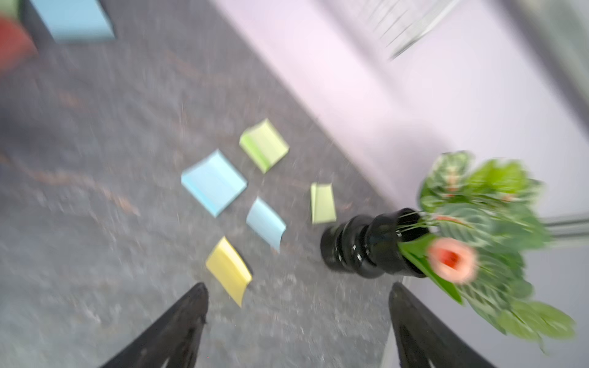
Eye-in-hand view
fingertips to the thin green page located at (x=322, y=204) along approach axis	33.4 centimetres
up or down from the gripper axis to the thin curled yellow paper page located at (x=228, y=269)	down
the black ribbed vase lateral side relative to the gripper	right
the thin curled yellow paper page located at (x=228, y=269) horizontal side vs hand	left
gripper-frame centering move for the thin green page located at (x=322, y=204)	right 5.7 centimetres, then down 16.9 centimetres
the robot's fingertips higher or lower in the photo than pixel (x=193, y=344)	higher
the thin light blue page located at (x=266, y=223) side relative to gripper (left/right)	left
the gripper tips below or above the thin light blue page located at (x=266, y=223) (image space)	below
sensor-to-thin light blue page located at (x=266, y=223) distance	38.9 centimetres
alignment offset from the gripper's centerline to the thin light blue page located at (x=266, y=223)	left 5.8 centimetres, then down 15.5 centimetres
